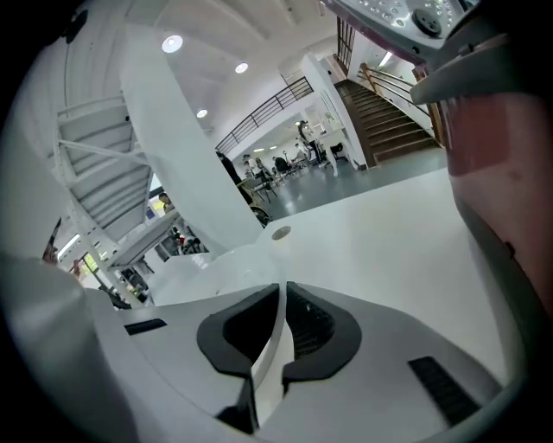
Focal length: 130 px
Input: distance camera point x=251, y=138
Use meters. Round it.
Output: 5.32
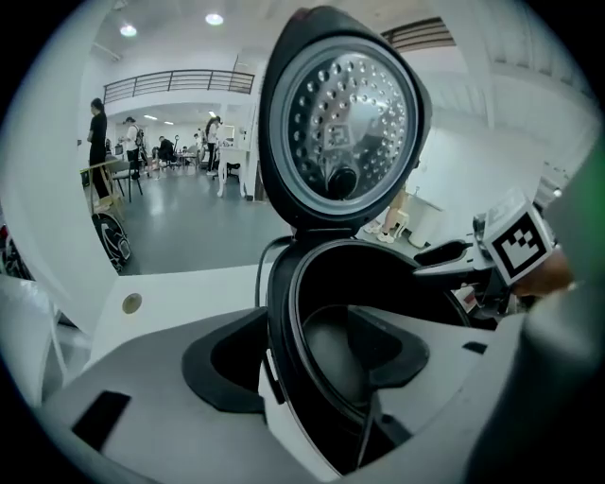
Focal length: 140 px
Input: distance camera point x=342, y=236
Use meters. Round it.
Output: 0.23
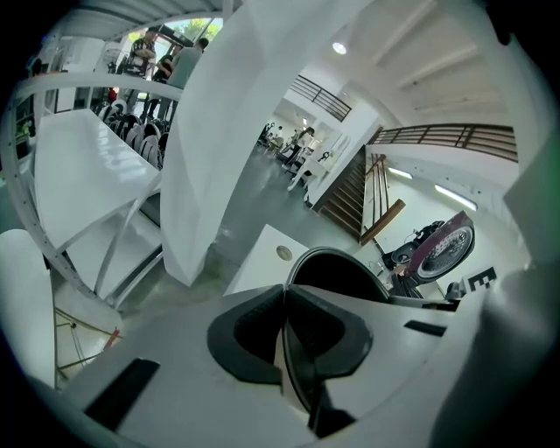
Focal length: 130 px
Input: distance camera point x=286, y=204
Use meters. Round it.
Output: 2.17
